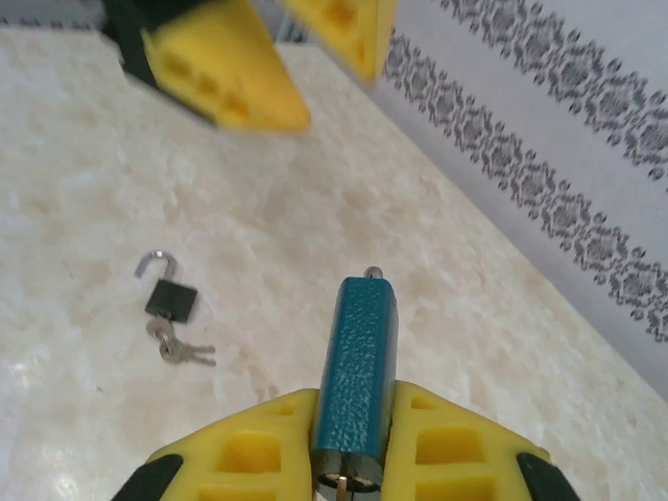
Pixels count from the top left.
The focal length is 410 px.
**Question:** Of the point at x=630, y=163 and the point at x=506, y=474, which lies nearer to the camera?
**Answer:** The point at x=506, y=474

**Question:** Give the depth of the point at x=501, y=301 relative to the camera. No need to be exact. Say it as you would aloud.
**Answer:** Forty-nine centimetres

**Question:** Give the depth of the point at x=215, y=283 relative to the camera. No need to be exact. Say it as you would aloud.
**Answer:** Thirty-five centimetres

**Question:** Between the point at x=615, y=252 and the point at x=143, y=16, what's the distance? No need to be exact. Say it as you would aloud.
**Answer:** Fifty-seven centimetres

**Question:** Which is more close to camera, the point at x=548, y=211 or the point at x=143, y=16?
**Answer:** The point at x=143, y=16

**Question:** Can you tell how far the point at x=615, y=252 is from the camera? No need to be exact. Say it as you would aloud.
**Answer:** Fifty-two centimetres

